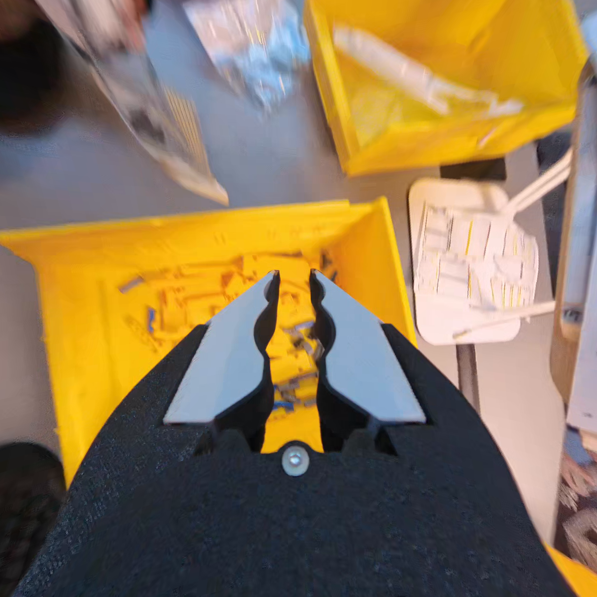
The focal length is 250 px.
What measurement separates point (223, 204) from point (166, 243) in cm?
10.7

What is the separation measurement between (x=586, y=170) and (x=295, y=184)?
9.99 inches

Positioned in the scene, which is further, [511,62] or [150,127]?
[511,62]

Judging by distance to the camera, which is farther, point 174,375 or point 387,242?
point 387,242

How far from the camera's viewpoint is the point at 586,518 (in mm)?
319

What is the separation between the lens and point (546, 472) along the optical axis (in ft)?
1.155

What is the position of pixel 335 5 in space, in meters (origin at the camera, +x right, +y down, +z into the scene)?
(0.043, -0.346, 0.296)

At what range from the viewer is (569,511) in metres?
0.336

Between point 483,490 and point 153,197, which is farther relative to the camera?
point 153,197

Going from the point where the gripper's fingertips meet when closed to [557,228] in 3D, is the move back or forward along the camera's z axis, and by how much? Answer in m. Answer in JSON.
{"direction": "forward", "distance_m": 0.245}

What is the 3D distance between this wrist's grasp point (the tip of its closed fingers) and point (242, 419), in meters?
0.098

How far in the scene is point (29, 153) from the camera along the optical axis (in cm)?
25.5

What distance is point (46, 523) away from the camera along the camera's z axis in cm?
21.6

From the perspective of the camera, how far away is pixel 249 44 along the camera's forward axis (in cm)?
30.9

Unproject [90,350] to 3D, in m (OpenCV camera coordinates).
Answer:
(-0.189, 0.047, 0.228)

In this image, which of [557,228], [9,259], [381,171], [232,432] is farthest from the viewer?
[557,228]

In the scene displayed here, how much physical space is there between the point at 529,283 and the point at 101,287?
1.720ft

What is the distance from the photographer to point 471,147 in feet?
1.046

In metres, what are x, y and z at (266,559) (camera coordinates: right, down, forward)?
(-0.005, 0.041, 0.040)

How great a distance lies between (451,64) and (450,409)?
0.525 m

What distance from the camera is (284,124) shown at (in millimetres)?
316

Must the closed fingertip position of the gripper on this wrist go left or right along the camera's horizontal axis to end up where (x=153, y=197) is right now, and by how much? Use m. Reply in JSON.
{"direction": "left", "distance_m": 0.160}

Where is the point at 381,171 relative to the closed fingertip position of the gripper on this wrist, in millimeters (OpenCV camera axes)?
(112, -156, 185)

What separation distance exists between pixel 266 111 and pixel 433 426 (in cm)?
37.2

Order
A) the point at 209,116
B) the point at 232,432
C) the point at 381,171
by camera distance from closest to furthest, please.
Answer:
1. the point at 232,432
2. the point at 209,116
3. the point at 381,171

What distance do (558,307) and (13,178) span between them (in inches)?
19.48

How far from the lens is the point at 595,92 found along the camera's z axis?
189mm
